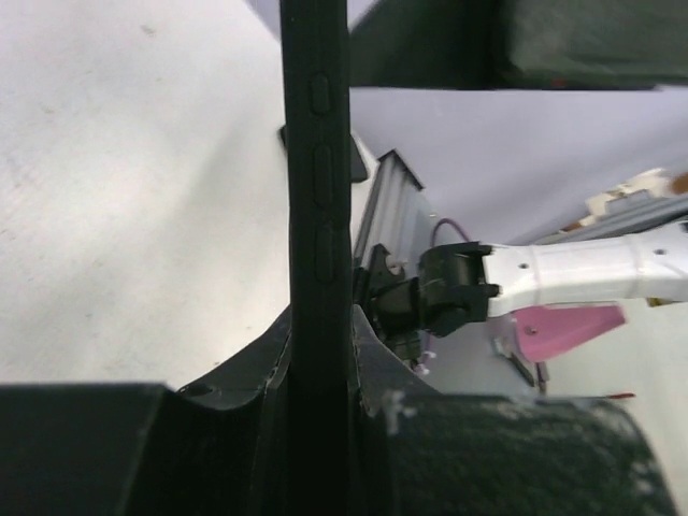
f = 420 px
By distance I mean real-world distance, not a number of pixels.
[request] Estimate the distance that separates the spot at (243, 168) and the spot at (355, 382).
[reply] 38.3 cm
[request] Estimate the distance that separates the spot at (513, 256) and the spot at (309, 435).
[reply] 38.4 cm
[request] Estimate the distance that separates the spot at (401, 245) and the spot at (224, 92).
[reply] 32.2 cm
[request] Compute the depth of the spot at (243, 168) in camera coordinates.
[reply] 43.0 cm
